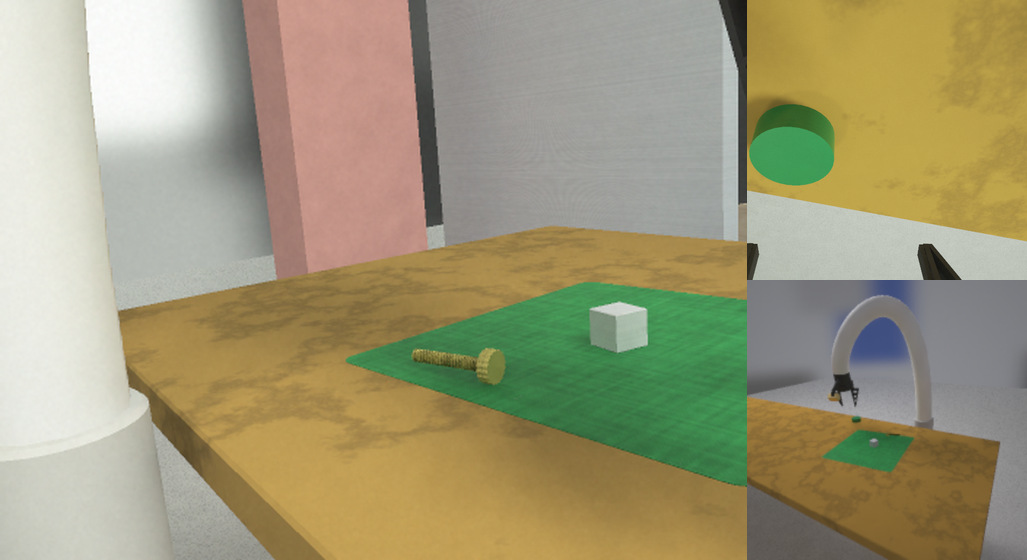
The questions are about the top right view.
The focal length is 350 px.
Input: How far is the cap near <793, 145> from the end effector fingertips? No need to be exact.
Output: 7 centimeters away.
